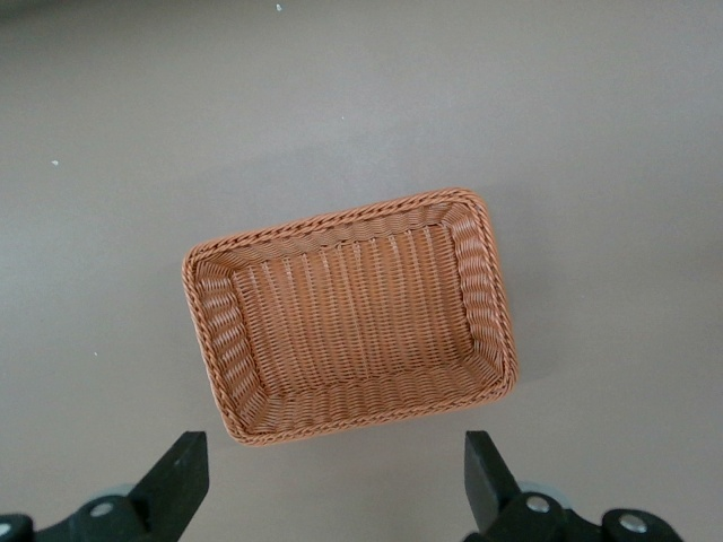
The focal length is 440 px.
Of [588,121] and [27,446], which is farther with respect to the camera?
[27,446]

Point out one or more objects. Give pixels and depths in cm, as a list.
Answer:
- brown basket [339, 220]: 47.2 cm

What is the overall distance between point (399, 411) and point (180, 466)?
1.271ft

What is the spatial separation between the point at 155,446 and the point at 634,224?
672mm

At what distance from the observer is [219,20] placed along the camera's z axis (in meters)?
0.51

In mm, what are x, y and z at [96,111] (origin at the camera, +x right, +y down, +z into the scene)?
(-325, -199, 525)

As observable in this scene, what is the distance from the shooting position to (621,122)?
51.0 centimetres

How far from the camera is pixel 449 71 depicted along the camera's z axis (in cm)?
50.8

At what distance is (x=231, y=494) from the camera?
58.3 cm

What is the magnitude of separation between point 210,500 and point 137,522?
1.856ft

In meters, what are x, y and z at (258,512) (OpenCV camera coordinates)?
(-0.144, 0.318, 0.585)

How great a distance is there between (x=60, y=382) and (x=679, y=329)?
2.609 feet

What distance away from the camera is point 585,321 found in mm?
541

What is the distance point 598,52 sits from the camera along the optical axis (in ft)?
1.65

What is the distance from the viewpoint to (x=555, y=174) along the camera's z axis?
520 mm

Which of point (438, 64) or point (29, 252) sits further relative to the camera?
point (29, 252)

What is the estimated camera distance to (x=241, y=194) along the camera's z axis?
20.98 inches
